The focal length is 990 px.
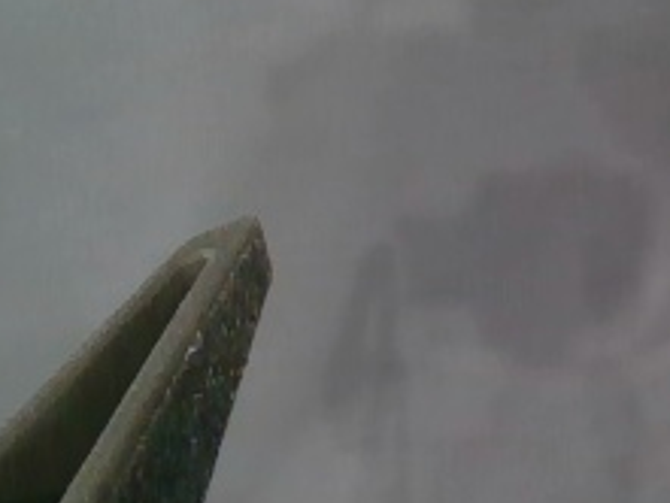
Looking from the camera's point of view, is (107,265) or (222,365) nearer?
(222,365)

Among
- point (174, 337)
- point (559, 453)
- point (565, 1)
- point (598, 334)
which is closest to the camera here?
point (174, 337)

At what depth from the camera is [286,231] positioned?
0.250 metres

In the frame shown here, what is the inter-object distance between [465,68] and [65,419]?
0.147m

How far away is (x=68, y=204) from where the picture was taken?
255 millimetres

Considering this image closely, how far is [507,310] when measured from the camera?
0.252 metres

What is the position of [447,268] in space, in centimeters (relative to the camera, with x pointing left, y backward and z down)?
(-2.8, -24.8, 0.4)

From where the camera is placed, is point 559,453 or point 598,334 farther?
point 559,453

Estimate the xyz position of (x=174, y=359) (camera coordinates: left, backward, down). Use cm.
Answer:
(1.5, -10.2, 1.1)

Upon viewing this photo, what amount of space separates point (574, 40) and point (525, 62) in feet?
0.039

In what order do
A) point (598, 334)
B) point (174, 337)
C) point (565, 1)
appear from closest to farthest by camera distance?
point (174, 337) → point (565, 1) → point (598, 334)

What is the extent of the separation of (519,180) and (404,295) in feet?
0.143

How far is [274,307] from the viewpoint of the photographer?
0.262m

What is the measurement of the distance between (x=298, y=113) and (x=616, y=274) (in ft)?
0.284

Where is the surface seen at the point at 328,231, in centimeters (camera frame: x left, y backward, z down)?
(0.0, -24.8, -0.5)

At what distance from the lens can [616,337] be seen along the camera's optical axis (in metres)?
0.250

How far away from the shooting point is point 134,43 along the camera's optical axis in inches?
9.15

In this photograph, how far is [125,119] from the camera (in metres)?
0.242

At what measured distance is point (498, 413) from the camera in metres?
0.268

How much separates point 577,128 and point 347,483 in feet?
0.412

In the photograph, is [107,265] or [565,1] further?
[107,265]

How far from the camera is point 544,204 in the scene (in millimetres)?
235

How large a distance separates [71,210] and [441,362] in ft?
0.319
